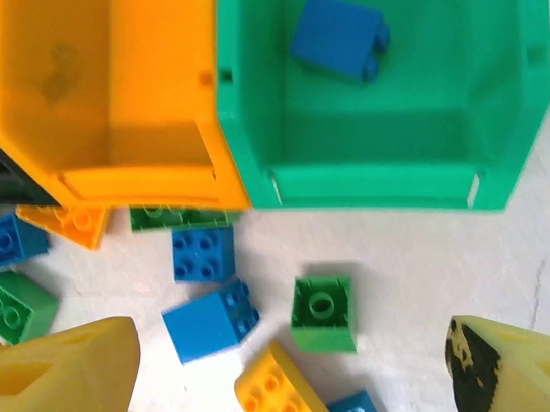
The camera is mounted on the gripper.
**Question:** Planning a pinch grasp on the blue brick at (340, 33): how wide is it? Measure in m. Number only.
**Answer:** 0.033

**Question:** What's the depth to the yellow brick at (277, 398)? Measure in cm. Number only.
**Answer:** 20.7

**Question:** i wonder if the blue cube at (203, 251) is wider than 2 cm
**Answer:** yes

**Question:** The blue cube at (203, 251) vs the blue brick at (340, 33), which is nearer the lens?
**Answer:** blue brick

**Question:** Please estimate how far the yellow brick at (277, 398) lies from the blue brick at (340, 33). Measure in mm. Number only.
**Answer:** 188

